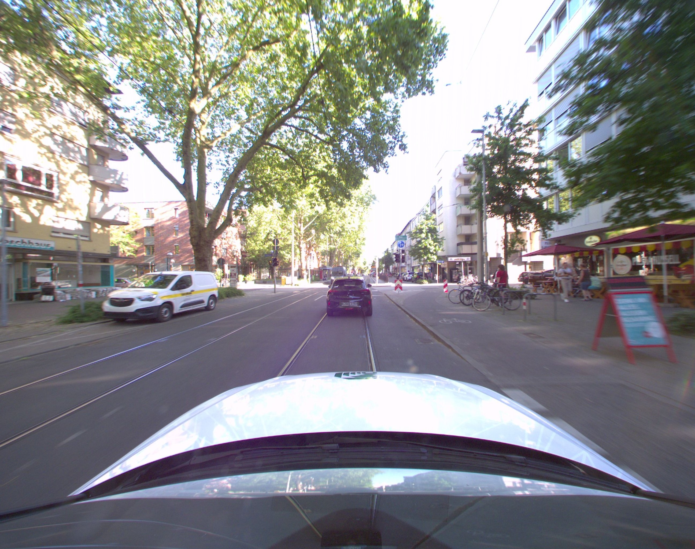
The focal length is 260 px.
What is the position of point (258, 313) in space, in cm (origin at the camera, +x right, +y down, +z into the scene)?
(-381, 164, 1058)

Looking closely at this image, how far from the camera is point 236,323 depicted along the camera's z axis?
8.56 metres

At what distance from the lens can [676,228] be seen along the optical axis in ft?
29.5

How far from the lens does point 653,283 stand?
10.3 meters

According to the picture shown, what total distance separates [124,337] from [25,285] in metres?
16.2

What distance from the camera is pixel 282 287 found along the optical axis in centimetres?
3177

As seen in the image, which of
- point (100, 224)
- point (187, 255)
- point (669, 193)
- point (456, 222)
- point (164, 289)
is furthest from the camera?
point (187, 255)

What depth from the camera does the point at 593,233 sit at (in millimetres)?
14751

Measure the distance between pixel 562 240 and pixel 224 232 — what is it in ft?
71.3

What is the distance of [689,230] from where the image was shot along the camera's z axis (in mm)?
8659

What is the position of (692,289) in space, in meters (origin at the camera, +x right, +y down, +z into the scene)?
(12.22, 0.57, 9.35)

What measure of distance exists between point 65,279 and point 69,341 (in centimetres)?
2120

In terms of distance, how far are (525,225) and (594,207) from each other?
15.9 ft

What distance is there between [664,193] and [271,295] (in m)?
20.0

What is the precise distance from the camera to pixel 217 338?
6437 millimetres

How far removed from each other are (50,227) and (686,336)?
29096mm

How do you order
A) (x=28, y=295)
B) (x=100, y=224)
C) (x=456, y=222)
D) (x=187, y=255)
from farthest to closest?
(x=187, y=255)
(x=456, y=222)
(x=100, y=224)
(x=28, y=295)

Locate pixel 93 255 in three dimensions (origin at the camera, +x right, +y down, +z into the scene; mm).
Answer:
(-18477, -1228, 18535)

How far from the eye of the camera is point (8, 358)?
522cm

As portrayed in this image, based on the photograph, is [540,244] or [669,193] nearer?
[669,193]

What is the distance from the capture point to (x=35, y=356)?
17.4 feet

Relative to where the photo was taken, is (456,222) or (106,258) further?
(456,222)

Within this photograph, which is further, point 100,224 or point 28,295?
point 100,224
